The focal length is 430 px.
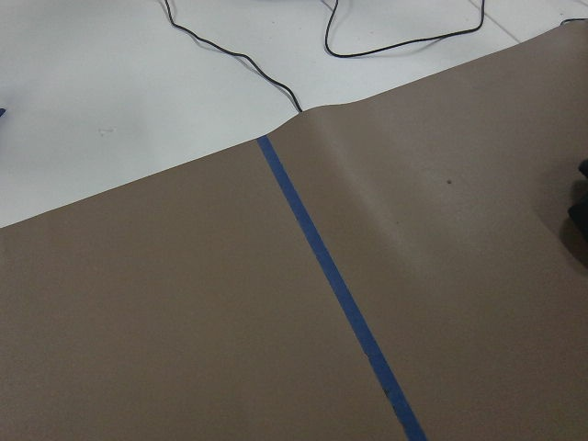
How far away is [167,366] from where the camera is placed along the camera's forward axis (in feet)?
0.94

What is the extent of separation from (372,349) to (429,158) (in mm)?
171

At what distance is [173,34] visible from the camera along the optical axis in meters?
0.66

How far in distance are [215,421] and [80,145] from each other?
16.66 inches

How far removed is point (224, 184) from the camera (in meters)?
0.36

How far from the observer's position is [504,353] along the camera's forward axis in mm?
273

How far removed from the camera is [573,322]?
279 mm

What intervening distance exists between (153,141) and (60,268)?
0.25 meters

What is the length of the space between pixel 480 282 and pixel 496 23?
0.49 meters

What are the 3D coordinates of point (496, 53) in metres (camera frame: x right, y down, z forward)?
(0.201, -0.168, 0.424)

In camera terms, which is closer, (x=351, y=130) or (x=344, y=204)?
(x=344, y=204)

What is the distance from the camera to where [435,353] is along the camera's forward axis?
0.28m

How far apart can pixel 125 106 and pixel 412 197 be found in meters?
0.43

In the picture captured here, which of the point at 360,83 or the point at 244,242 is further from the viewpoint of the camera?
the point at 360,83

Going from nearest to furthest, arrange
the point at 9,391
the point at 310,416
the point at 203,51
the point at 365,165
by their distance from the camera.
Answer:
the point at 310,416
the point at 9,391
the point at 365,165
the point at 203,51

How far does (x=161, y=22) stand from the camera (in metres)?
0.68

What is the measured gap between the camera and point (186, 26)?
670 millimetres

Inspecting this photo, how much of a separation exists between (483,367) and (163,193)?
0.27 metres

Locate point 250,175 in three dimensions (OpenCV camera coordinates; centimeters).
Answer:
(-3.8, -4.1, 36.6)

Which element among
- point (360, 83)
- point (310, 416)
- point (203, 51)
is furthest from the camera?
point (203, 51)

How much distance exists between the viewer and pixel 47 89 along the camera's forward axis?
0.61m

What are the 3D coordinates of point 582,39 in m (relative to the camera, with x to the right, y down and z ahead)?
(0.289, -0.183, 0.424)
